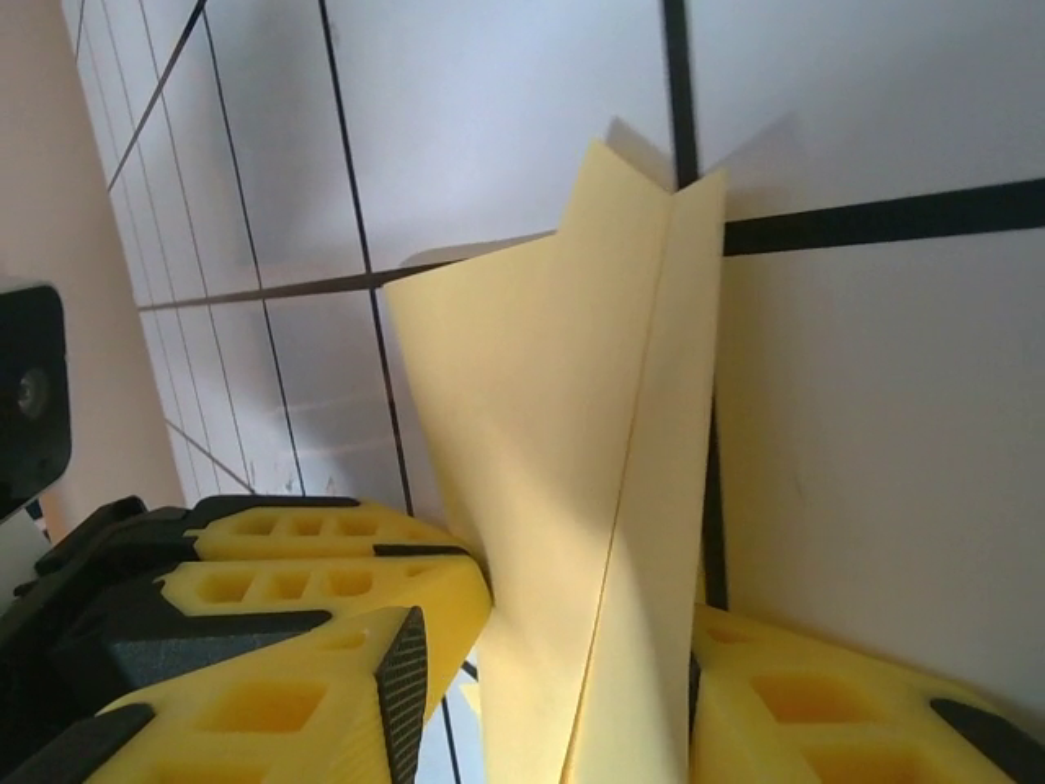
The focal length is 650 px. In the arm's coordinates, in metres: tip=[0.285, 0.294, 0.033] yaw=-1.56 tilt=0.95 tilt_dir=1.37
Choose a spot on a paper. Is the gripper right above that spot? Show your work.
Paper: pixel (555, 425)
Spot straight below the gripper: (609, 601)
Gap right in the picture ≈ -0.017 m
Gap up in the picture ≈ 0.024 m
Picture right, in the arm's axes = (cos(yaw), sin(yaw)) = (cos(-1.56), sin(-1.56)) = (0.011, -1.000)
Picture up, in the arm's axes = (-sin(yaw), cos(yaw)) = (1.000, 0.011)
Move = gap right × picture right + gap up × picture up = -0.017 × (0.011, -1.000) + 0.024 × (1.000, 0.011) = (0.024, 0.017) m
Target = tip + move = (0.285, 0.294) + (0.024, 0.017) = (0.309, 0.311) m
Distance to move = √(0.024² + 0.017²) = 0.029 m
Lined up (within 0.02 m)? 0.029 ≥ 0.02, so no
